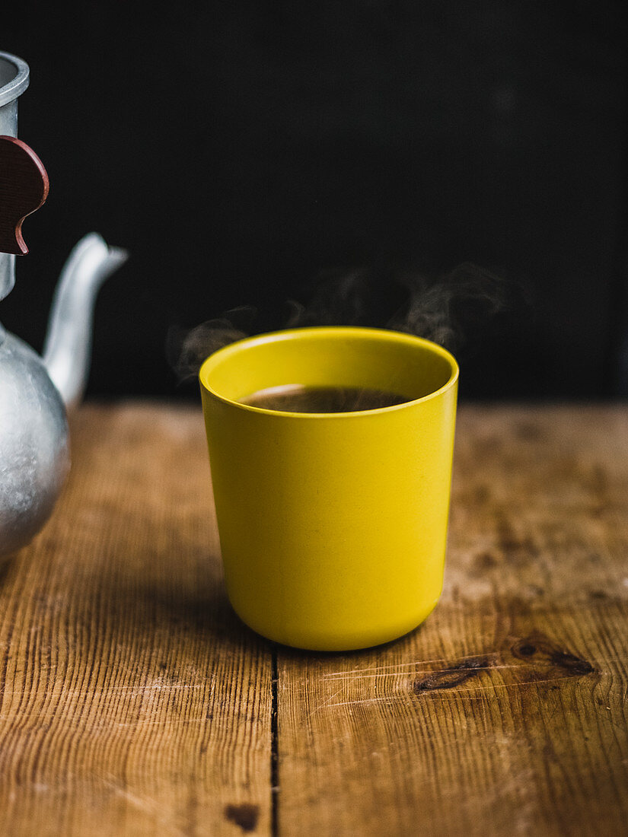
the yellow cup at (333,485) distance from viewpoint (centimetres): 39.6
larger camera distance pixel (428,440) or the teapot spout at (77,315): teapot spout at (77,315)
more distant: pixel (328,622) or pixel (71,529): pixel (71,529)
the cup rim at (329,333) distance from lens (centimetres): 44.8
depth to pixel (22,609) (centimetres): 45.3
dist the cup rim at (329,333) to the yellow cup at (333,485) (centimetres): 7.2
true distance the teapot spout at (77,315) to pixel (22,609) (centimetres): 11.2
